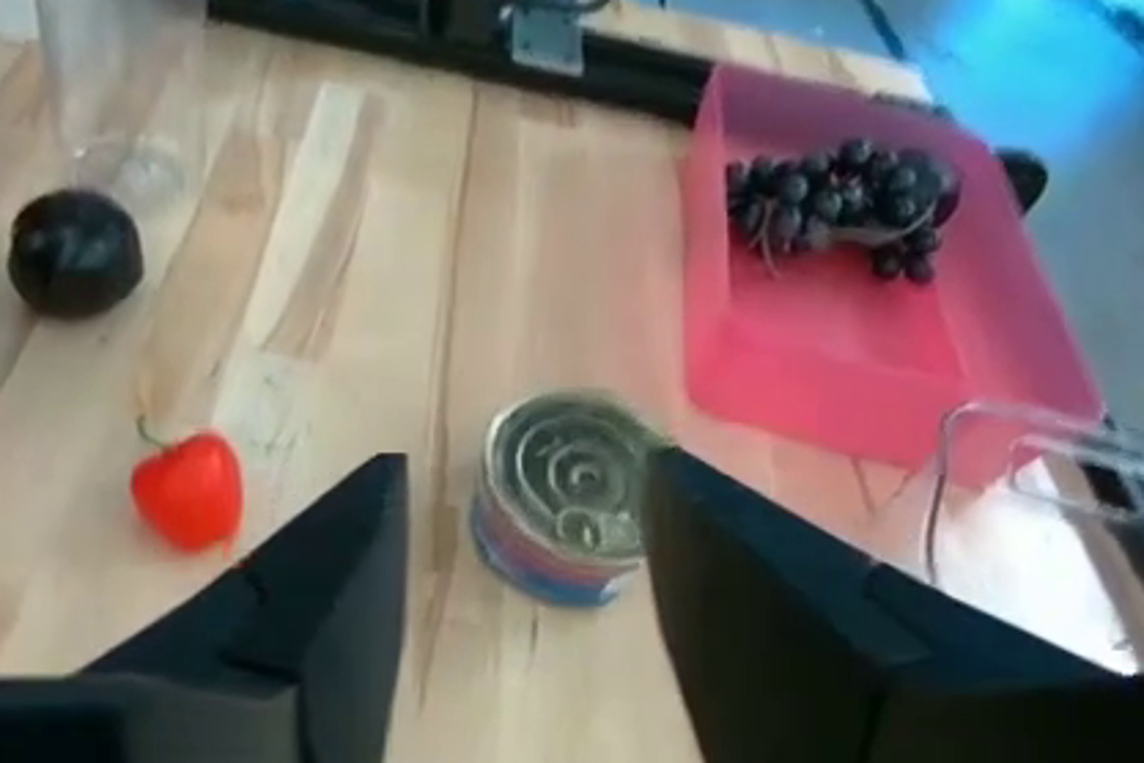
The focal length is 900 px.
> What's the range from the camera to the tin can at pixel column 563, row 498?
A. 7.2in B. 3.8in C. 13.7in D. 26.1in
C.
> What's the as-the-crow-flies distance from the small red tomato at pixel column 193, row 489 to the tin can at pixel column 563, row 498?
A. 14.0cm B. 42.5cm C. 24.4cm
A.
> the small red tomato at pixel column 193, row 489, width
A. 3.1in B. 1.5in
B.
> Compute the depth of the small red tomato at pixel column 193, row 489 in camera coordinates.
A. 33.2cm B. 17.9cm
A.
